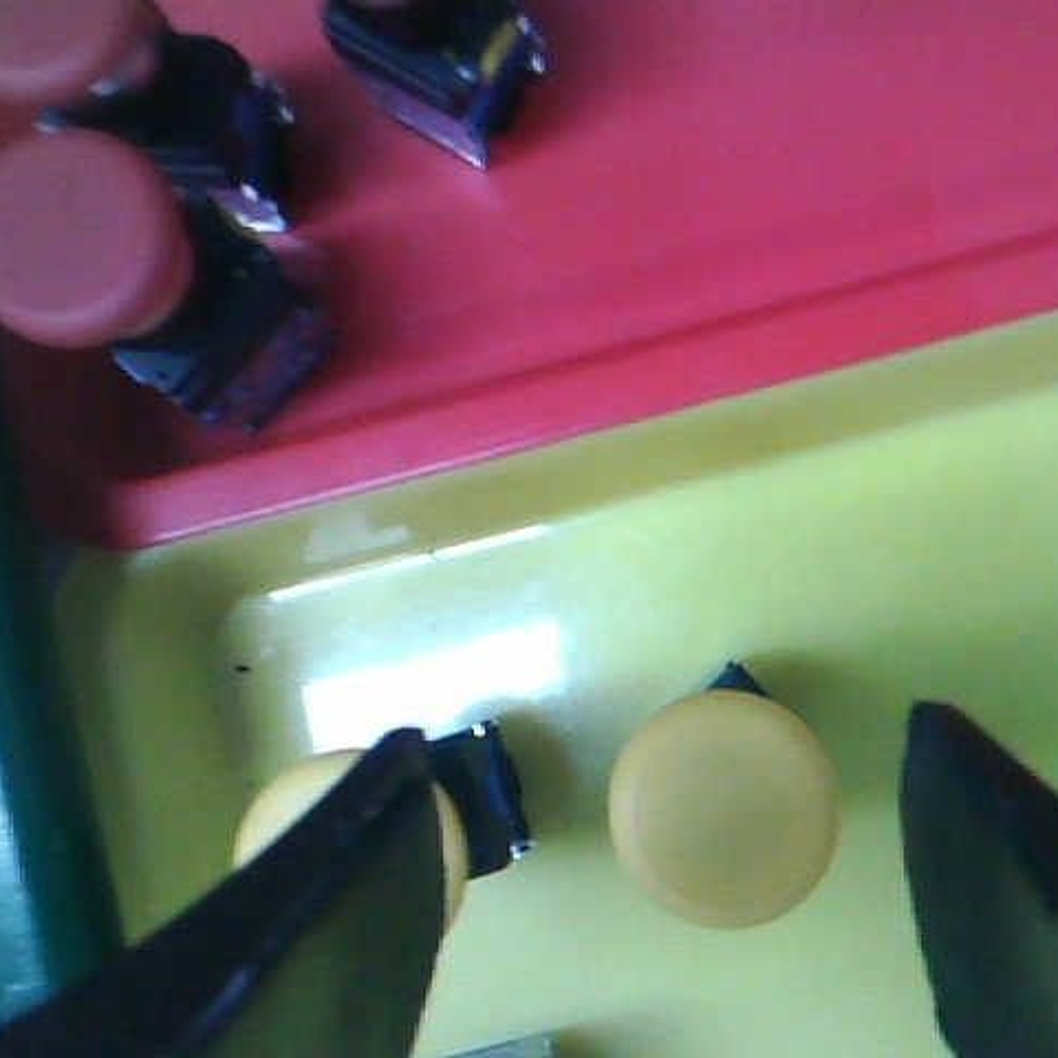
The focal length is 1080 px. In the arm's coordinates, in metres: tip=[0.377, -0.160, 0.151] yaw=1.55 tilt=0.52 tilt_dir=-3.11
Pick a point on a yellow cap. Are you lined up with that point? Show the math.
Yellow cap: at (721, 805)
Going straight down, the gripper lands at: (694, 761)
Error right in the picture ≈ 0.004 m
Error up in the picture ≈ -0.007 m
Picture right, in the arm's axes = (cos(yaw), sin(yaw)) = (cos(1.55), sin(1.55)) = (0.021, 1.000)
Picture up, in the arm's axes = (-sin(yaw), cos(yaw)) = (-1.000, 0.021)
Move = error right × picture right + error up × picture up = 0.004 × (0.021, 1.000) + (-0.007) × (-1.000, 0.021) = (0.007, 0.004) m
Goal = tip + move = (0.377, -0.160) + (0.007, 0.004) = (0.384, -0.156) m
Distance to move = √(0.007² + 0.004²) = 0.008 m
Lined up (within 0.02 m)? 0.008 < 0.02, so yes
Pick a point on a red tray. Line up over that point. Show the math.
Red tray: at (746, 192)
Going straight down, the gripper lands at: (694, 761)
Error right in the picture ≈ 0.013 m
Error up in the picture ≈ 0.127 m
Picture right, in the arm's axes = (cos(yaw), sin(yaw)) = (cos(1.55), sin(1.55)) = (0.021, 1.000)
Picture up, in the arm's axes = (-sin(yaw), cos(yaw)) = (-1.000, 0.021)
Move = error right × picture right + error up × picture up = 0.013 × (0.021, 1.000) + 0.127 × (-1.000, 0.021) = (-0.127, 0.016) m
Goal = tip + move = (0.377, -0.160) + (-0.127, 0.016) = (0.250, -0.144) m
Distance to move = √((-0.127)² + 0.016²) = 0.128 m
Lined up to begin with (within 0.02 m)? 0.128 ≥ 0.02, so no
